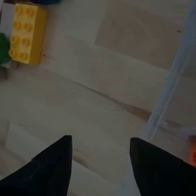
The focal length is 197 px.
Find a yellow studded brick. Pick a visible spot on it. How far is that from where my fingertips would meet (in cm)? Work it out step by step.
Where the fingertips would meet: at (103, 142), depth ≈ 10.9 cm
Yellow studded brick: at (28, 33), depth ≈ 22.2 cm
Ahead = object depth − fingertip depth = 22.2 − 10.9 = 11.3 cm
Right of the fingertips ≈ -7.4 cm
Down from the fingertips ≈ -10.5 cm
Distance = √(ahead² + right² + down²) = √(11.3² + (-7.4)² + (-10.5)²) = 17.1 cm
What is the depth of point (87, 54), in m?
0.217
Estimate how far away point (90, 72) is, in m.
0.220
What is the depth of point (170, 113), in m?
0.191
